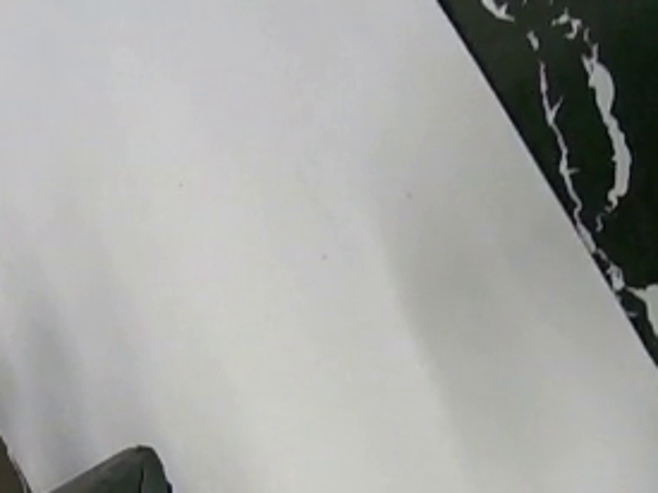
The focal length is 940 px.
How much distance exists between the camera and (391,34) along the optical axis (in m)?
0.20

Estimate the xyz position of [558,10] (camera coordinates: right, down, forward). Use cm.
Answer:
(4.1, -4.2, 17.0)

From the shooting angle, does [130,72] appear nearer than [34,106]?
Yes

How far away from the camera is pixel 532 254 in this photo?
0.589 ft

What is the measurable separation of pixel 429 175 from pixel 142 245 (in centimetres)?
10.1

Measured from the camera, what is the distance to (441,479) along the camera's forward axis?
0.20 metres

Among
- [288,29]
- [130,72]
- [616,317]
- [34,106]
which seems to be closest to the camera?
[616,317]

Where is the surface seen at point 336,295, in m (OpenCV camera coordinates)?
(0.002, 0.012, 0.216)

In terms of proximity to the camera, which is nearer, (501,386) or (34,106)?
(501,386)

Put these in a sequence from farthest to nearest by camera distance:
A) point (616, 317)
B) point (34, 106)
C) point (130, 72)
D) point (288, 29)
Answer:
point (34, 106) → point (130, 72) → point (288, 29) → point (616, 317)

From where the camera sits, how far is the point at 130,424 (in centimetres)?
28.1

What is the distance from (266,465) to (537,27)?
5.11 inches

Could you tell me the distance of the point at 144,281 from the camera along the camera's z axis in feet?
0.87

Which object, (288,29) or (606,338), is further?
(288,29)

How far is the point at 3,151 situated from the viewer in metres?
0.31

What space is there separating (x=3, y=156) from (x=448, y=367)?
17.4 cm

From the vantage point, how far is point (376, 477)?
0.21 metres

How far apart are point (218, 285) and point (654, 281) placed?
11.8 centimetres

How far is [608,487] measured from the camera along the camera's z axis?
0.17 meters

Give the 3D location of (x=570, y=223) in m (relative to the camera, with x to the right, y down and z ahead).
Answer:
(0.045, -0.004, 0.173)

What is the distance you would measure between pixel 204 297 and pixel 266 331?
2.3cm

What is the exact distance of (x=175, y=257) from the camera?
0.836 ft

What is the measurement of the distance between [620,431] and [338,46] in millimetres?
100
